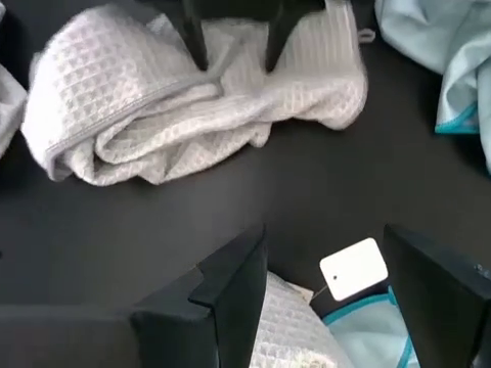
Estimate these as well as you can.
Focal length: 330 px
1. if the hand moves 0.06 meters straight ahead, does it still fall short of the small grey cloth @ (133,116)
yes
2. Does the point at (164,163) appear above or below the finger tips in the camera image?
In the camera image, the point at (164,163) is above the finger tips.
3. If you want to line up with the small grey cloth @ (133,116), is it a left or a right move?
My answer: left.
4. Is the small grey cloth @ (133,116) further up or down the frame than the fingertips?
In the frame, the small grey cloth @ (133,116) appears further up.
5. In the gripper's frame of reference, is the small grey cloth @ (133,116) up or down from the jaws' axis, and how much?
The gripper should go 0.026 meters up.
